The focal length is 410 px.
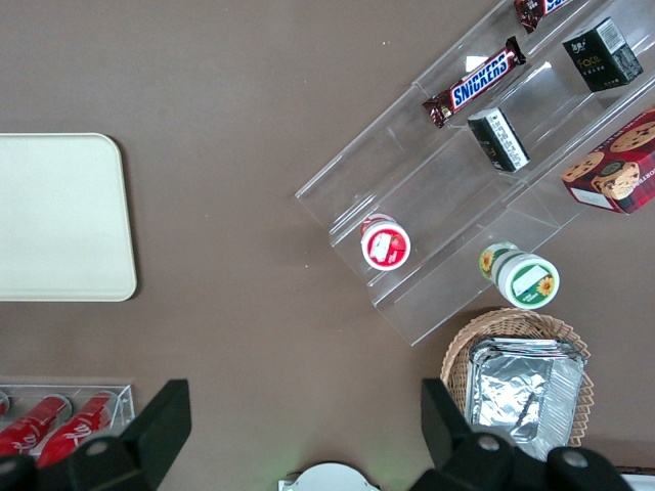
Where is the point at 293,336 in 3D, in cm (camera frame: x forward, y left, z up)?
(64.8, 6.5, -15.0)

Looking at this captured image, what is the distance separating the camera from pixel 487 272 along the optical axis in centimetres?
44.1

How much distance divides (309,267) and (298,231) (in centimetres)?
5.8

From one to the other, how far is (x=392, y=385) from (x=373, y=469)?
0.167 meters

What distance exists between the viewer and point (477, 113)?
0.460m

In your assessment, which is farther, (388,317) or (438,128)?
(388,317)

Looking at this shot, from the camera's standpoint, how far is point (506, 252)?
41.3cm

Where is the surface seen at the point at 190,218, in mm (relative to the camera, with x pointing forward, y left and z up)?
(605, 213, 36)

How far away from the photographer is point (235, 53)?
545 mm

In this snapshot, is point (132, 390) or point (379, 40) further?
point (132, 390)

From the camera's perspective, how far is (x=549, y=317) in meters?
0.596

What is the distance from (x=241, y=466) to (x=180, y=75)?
64.2 centimetres

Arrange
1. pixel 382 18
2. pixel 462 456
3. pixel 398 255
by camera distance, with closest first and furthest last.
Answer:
pixel 462 456
pixel 398 255
pixel 382 18

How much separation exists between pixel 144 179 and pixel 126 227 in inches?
3.13

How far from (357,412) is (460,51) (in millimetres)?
568

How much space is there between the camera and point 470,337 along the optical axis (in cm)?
60.3

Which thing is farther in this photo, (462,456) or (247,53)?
(247,53)

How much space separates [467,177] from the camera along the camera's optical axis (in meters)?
0.582

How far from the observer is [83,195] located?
0.600 metres

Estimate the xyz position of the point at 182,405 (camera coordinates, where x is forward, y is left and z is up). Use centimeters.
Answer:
(13.2, 4.9, -5.3)

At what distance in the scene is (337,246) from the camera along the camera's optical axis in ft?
1.924

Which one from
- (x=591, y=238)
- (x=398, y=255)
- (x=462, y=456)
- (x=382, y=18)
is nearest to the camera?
(x=462, y=456)

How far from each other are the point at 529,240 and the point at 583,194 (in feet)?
0.272
